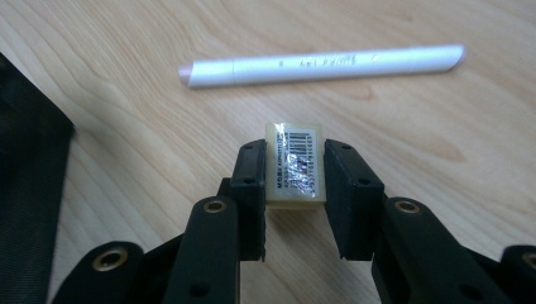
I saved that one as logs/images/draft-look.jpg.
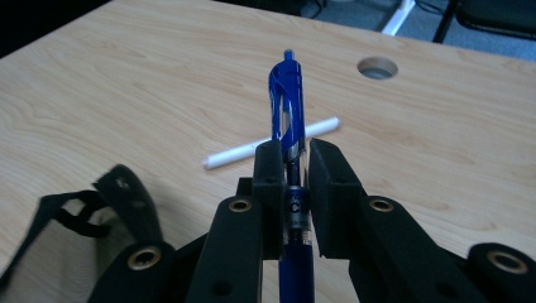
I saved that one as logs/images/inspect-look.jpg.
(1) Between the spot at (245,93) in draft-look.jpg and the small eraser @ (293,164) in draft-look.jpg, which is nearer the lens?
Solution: The small eraser @ (293,164) in draft-look.jpg, by the look of it.
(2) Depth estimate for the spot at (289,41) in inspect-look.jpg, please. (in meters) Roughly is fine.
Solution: The camera is 0.41 m from the spot at (289,41) in inspect-look.jpg.
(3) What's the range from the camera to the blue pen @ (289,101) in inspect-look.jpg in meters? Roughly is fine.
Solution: Somewhere near 0.12 m.
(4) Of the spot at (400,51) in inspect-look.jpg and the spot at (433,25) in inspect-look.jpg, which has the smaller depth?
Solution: The spot at (400,51) in inspect-look.jpg is nearer.
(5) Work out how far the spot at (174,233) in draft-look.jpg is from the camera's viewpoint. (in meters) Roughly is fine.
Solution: About 0.11 m from the camera.
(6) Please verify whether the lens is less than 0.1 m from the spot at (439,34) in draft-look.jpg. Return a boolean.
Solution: false
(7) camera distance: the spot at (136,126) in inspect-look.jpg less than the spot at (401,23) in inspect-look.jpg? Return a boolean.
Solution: true
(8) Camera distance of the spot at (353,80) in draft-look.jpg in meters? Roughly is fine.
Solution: 0.15 m, roughly.
